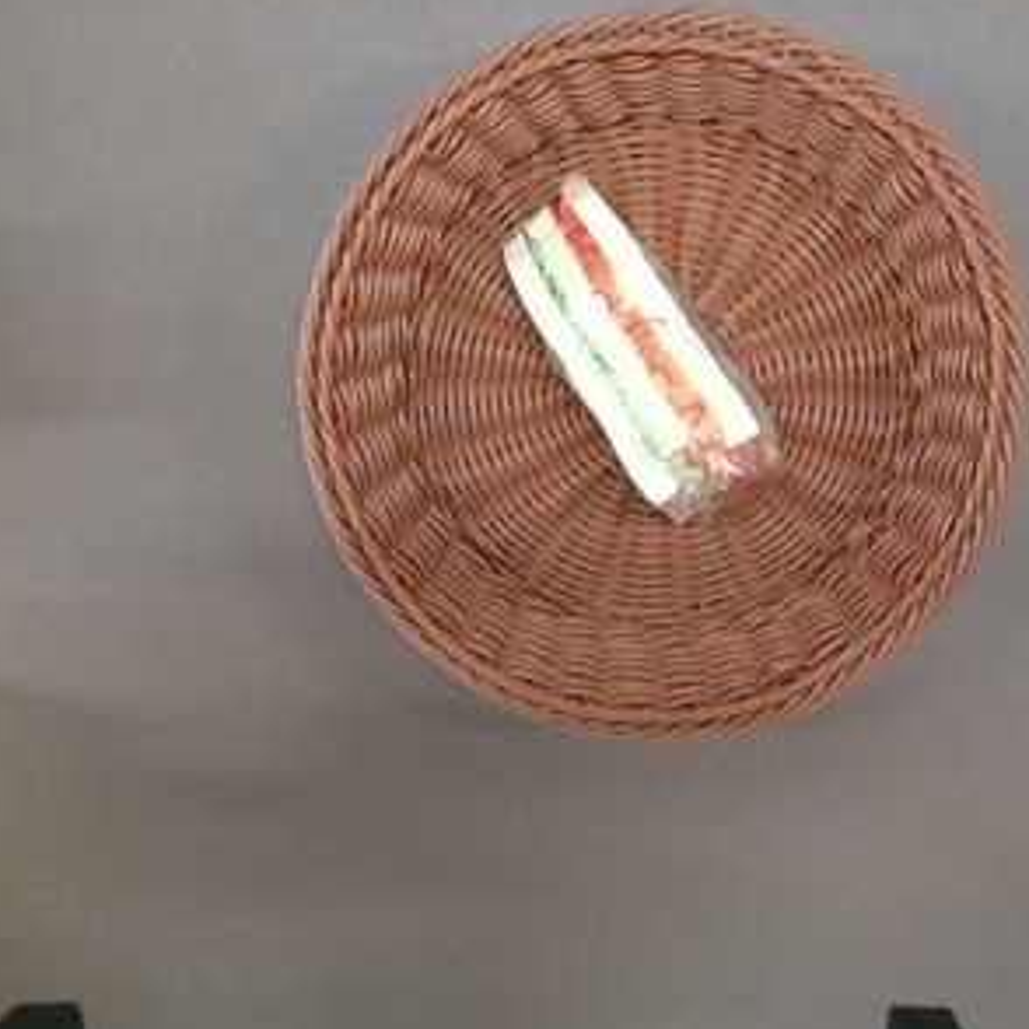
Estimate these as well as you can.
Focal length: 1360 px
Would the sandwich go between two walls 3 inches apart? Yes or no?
yes
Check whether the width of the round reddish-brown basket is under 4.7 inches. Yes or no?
no
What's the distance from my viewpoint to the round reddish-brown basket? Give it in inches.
23.2 inches
